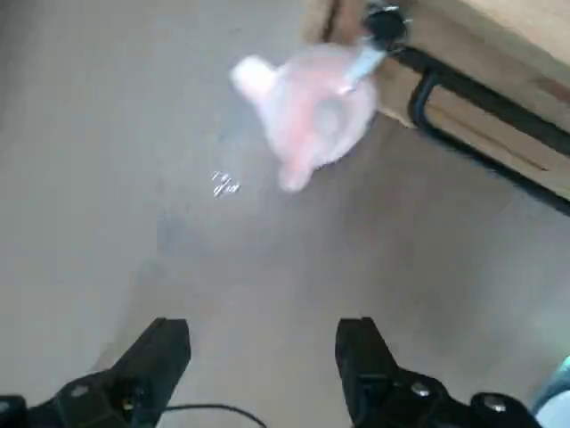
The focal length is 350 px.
farther one between pixel x=385, y=158 and pixel x=313, y=411: Pixel x=313, y=411
distance between pixel x=36, y=30 and pixel x=313, y=411: 66 cm
nearest pick (pixel x=438, y=133, pixel x=36, y=30): Pixel x=438, y=133
measured distance pixel x=385, y=158 to pixel x=456, y=219: 13 cm
